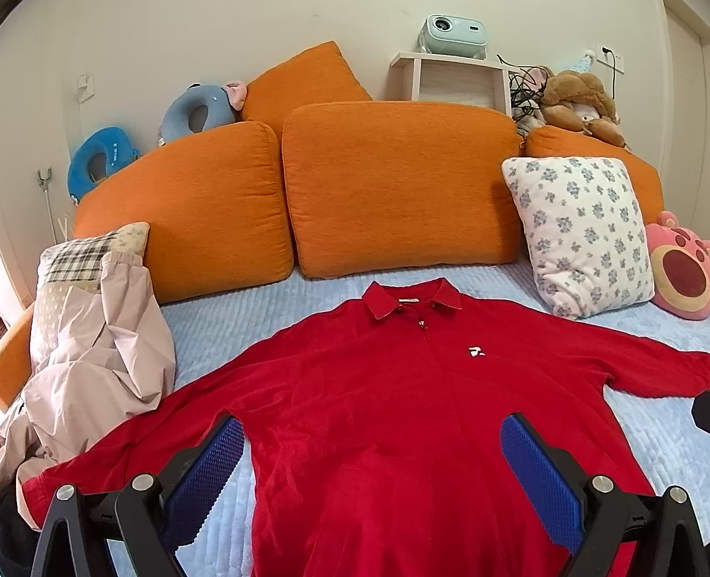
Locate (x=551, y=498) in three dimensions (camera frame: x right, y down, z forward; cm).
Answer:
(5.4, 5.6, 6.1)

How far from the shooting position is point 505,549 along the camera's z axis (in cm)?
20.9

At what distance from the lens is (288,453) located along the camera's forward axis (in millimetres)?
350

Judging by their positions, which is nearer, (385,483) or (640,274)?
(385,483)

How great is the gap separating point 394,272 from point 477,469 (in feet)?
1.743

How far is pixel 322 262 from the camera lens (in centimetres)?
74.2

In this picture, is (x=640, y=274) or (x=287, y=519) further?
(x=640, y=274)

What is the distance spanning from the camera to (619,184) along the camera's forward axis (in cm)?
52.9

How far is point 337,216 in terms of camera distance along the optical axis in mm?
691

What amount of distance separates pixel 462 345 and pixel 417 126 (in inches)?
18.93

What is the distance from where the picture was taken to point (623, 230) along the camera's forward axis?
1.725 feet

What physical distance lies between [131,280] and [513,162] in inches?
33.64

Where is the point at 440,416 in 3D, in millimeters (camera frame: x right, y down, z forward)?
(117, 173, 396)

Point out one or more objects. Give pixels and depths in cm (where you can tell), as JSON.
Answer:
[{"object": "light blue bed cover", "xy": [220, 322], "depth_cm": 66.1}, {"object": "beige garment", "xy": [91, 353]}, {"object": "floral pillow", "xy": [583, 234], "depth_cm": 54.5}, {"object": "pink plush", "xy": [681, 270]}, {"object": "red long-sleeved jacket", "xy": [381, 415], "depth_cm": 40.5}]

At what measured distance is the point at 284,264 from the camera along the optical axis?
76.9 cm

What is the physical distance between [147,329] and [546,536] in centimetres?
70.5

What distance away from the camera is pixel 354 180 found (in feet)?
2.176

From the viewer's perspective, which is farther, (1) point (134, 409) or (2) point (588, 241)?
(2) point (588, 241)
